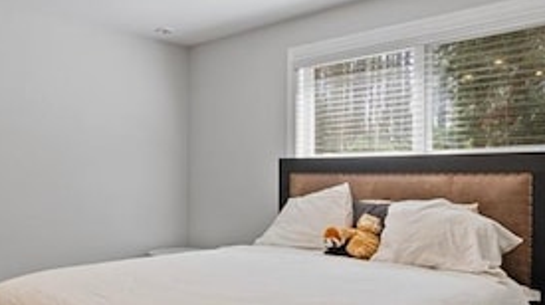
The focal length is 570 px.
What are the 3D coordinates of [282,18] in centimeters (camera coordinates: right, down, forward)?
(5, -98, 435)

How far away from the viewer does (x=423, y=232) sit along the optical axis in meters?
2.93

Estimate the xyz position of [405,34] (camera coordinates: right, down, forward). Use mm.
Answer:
(798, -721, 3742)

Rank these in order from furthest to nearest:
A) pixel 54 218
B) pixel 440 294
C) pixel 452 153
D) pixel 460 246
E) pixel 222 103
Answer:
pixel 222 103 → pixel 54 218 → pixel 452 153 → pixel 460 246 → pixel 440 294

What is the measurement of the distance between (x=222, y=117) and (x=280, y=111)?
2.01ft

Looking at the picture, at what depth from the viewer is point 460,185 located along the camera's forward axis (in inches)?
127

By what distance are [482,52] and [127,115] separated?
263 cm

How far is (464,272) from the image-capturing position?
108 inches

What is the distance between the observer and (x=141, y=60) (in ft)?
15.5

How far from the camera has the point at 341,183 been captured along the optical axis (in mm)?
3741

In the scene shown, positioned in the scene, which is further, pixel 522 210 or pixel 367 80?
pixel 367 80

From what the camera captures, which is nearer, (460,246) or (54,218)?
(460,246)

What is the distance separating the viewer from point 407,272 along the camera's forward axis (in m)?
2.68

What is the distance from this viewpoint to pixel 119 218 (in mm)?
4495

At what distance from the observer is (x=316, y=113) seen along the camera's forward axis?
429 centimetres

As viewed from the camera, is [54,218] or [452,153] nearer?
[452,153]

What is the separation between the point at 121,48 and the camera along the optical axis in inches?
180

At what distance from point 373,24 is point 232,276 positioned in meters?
2.18

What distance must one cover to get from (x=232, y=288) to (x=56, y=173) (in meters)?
2.44

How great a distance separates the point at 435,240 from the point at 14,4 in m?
3.08

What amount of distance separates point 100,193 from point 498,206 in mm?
2812

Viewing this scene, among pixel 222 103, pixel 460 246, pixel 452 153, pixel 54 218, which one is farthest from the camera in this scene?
pixel 222 103

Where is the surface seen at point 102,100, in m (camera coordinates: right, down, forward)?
(-1.35, -0.41, 4.41)
